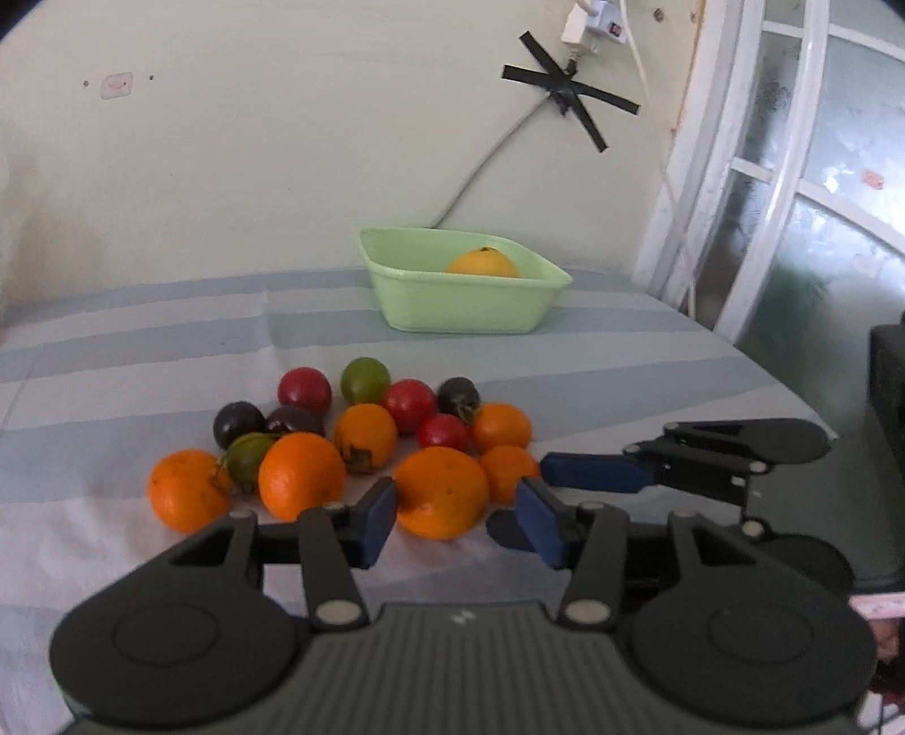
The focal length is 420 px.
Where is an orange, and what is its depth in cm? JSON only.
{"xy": [441, 485], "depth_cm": 16.0}
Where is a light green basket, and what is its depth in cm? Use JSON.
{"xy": [419, 297], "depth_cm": 30.6}
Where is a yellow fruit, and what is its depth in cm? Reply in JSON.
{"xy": [485, 261], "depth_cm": 33.2}
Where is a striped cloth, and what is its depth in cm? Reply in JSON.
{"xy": [114, 381], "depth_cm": 21.1}
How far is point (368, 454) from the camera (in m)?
0.19
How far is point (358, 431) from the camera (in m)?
0.19
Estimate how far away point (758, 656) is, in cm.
4.1
